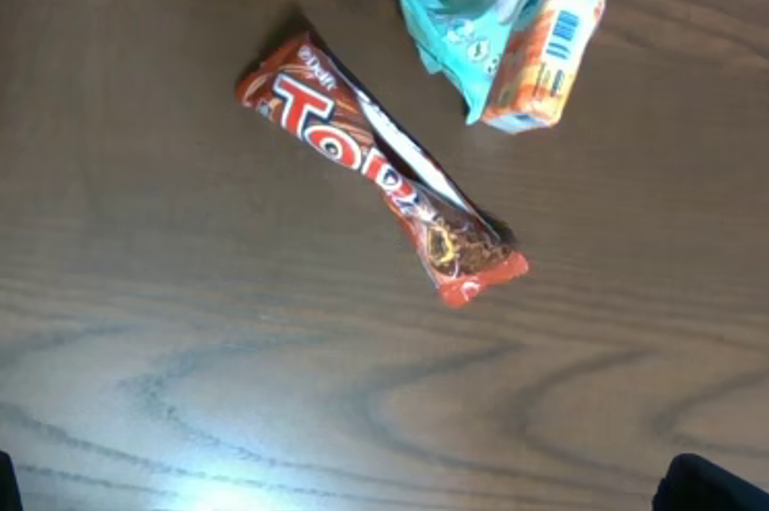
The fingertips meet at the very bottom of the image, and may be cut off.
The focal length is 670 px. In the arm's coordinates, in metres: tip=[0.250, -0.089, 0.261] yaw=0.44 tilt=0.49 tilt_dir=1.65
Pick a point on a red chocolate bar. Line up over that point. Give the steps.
Red chocolate bar: at (297, 89)
Going straight down, the gripper lands at: (237, 316)
Gap right in the image ≈ 0.026 m
Gap up in the image ≈ 0.114 m
Image right, in the arm's axes = (cos(yaw), sin(yaw)) = (cos(0.44), sin(0.44)) = (0.905, 0.426)
Image up, in the arm's axes = (-sin(yaw), cos(yaw)) = (-0.426, 0.905)
Move = gap right × image right + gap up × image up = 0.026 × (0.905, 0.426) + 0.114 × (-0.426, 0.905) = (-0.025, 0.114) m
Goal = tip + move = (0.250, -0.089) + (-0.025, 0.114) = (0.225, 0.025) m
Length of the move = √((-0.025)² + 0.114²) = 0.117 m
Lined up before moving (within 0.02 m)? 0.117 ≥ 0.02, so no
